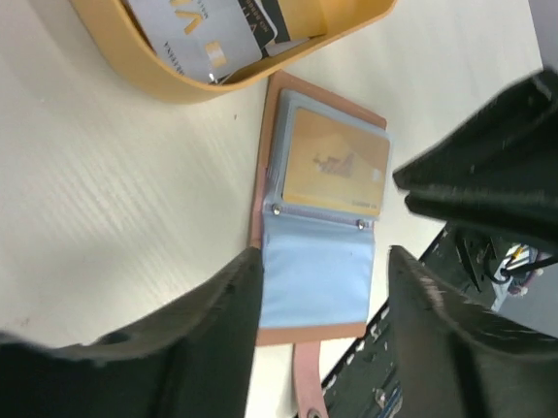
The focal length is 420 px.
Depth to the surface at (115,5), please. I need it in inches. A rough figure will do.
6 inches.
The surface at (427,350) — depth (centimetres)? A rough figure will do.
The depth is 8 centimetres.
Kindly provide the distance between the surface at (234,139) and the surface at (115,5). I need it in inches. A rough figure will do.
Just about 4 inches.
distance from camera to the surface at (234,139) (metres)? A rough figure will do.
0.23 metres.
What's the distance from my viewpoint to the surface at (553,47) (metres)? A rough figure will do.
It's roughly 0.57 metres from the lens.
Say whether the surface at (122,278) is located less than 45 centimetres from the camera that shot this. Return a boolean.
True
